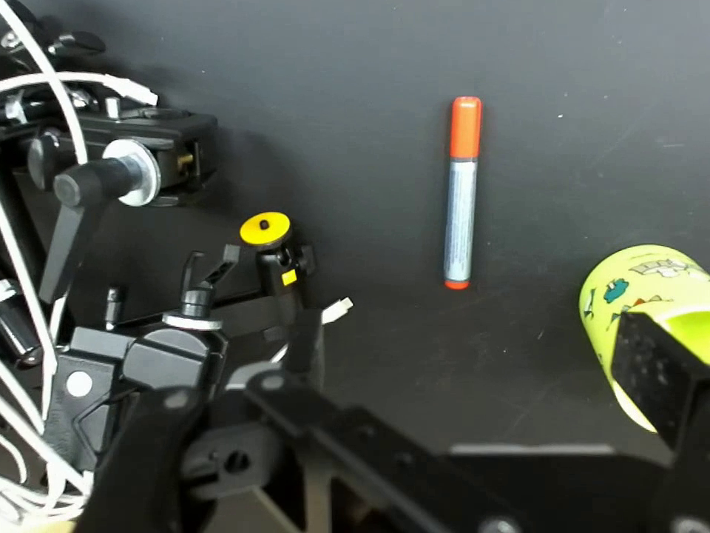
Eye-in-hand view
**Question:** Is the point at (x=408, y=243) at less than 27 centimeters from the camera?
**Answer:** No

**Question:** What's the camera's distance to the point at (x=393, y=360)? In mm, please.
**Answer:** 432 millimeters

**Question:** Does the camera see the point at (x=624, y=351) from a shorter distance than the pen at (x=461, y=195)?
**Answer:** Yes

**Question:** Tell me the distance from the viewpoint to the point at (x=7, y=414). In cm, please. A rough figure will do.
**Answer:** 31 centimeters

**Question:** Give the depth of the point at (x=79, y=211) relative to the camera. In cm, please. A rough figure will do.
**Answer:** 26 centimeters

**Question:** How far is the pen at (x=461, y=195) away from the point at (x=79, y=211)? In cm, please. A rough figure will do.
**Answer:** 22 centimeters

